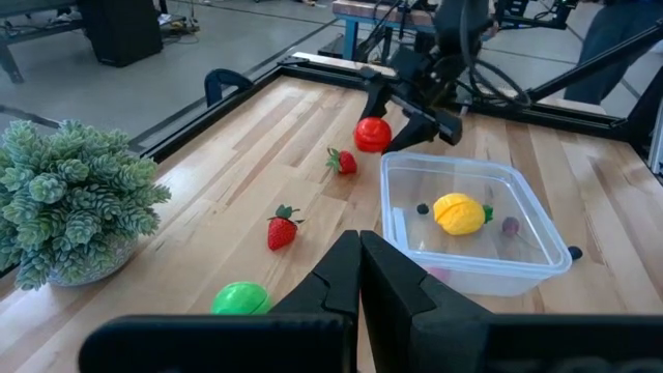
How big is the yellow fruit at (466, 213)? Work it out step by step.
True span: about 7.1 cm
Edges: (434, 213), (491, 213)
Span in pixels = 491 - 434 = 57 px
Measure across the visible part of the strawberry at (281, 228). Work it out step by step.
True span: about 5.3 cm
Edges: (271, 249), (292, 208)
Span in pixels = sqrt((292 - 271)^2 + (249 - 208)^2) = 46 px
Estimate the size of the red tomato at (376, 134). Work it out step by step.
True span: about 5.1 cm
Edges: (354, 134), (391, 134)
Span in pixels = 391 - 354 = 37 px
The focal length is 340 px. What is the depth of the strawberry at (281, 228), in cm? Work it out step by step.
Distance = focal length * true span / span in pixels = 340 * 5.3 / 46 = 39.2 cm
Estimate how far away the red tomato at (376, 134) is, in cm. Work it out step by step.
Distance = focal length * true span / span in pixels = 340 * 5.1 / 37 = 46.9 cm
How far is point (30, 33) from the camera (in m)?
3.006
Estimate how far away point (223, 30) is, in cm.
424.1
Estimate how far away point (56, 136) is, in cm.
27.4
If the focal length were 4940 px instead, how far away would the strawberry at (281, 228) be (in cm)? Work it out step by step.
Distance = focal length * true span / span in pixels = 4940 * 5.3 / 46 = 569.2 cm
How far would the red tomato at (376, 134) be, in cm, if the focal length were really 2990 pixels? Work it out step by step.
Distance = focal length * true span / span in pixels = 2990 * 5.1 / 37 = 412.1 cm
